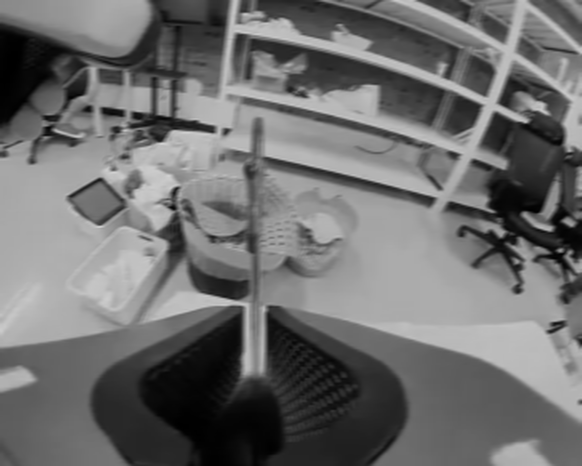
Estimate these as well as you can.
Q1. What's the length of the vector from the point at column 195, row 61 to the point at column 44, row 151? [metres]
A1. About 1.55 metres.

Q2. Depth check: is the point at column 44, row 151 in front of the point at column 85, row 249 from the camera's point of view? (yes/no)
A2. No.

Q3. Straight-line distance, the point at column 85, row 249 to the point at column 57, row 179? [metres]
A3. About 0.71 metres.

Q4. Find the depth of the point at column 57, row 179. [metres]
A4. About 1.09 metres.

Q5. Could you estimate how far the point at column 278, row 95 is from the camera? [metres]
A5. About 1.45 metres.

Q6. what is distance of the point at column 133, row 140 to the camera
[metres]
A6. About 1.30 metres.

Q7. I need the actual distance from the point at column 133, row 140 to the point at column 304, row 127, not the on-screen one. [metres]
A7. About 1.49 metres.

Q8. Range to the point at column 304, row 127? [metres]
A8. About 2.10 metres.

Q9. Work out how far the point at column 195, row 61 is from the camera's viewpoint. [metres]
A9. About 1.73 metres.

